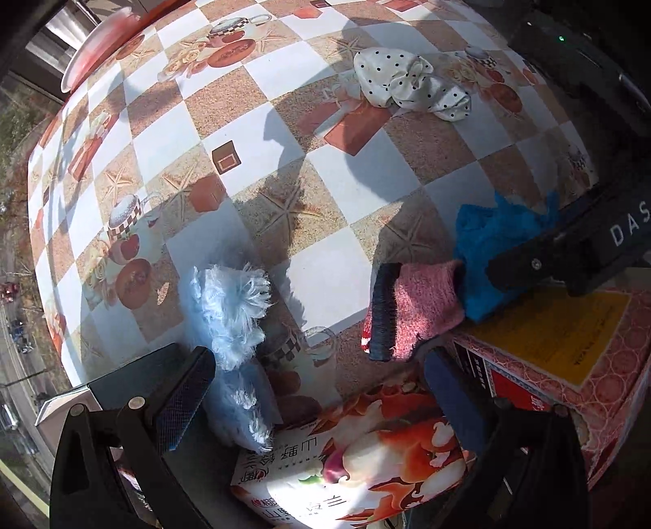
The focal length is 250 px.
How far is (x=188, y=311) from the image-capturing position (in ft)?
0.467

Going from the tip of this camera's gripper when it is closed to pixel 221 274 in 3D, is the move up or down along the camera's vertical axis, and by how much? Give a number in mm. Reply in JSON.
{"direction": "up", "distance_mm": 37}

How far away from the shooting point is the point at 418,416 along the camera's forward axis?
0.116m

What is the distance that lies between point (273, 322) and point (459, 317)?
0.401 ft

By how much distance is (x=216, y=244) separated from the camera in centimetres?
17.3

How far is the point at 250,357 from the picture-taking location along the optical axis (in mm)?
137

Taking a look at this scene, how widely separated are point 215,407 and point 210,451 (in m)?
0.040

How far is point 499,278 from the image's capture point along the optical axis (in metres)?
0.102

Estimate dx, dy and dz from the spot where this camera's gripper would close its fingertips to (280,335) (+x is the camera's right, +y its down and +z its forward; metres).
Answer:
(-0.027, 0.007, 0.044)

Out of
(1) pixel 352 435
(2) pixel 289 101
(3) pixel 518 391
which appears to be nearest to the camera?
(3) pixel 518 391

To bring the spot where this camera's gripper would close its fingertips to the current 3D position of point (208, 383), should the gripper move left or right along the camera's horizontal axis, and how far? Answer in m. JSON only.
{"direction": "left", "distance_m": 0.050}

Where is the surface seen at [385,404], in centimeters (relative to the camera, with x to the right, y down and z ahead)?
(4.2, 8.2, 14.3)

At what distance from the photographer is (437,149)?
16.7cm

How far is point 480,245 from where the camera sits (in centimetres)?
11.9

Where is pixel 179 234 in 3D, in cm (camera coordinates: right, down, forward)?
(-11.0, -3.4, 17.3)

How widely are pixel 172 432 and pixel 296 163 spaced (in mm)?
177

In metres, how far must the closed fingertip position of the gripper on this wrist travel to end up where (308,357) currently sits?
0.050

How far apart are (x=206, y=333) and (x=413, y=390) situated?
0.133m

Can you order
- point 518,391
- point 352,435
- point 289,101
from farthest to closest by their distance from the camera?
1. point 289,101
2. point 352,435
3. point 518,391

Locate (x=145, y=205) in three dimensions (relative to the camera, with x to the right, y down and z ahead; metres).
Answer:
(-0.150, -0.063, 0.172)

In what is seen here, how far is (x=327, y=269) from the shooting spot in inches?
6.79

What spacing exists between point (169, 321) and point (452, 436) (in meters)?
0.219

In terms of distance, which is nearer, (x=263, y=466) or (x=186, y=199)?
(x=263, y=466)

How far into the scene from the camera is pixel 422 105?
136mm

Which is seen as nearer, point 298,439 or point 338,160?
point 298,439

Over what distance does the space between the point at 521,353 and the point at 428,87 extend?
172mm

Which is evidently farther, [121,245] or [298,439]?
[121,245]
